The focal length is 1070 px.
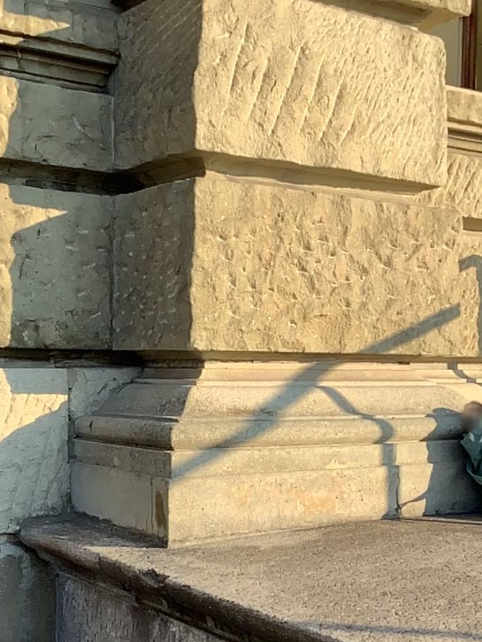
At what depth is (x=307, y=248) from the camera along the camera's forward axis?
9.59ft

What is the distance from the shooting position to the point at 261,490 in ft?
8.69

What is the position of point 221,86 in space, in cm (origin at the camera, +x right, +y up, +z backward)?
(-5, 60, -279)

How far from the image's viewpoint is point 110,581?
8.39 feet

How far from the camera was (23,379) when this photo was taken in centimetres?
290

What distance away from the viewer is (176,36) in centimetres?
294

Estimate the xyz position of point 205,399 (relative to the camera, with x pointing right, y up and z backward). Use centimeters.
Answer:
(-9, -20, -270)

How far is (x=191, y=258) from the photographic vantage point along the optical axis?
2.73 meters

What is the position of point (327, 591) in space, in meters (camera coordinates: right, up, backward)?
(0.17, -0.52, -2.03)

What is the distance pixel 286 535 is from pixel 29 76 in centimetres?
143

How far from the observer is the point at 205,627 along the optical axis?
2202 mm

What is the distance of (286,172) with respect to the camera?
2.89 m

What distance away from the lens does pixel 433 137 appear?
318cm
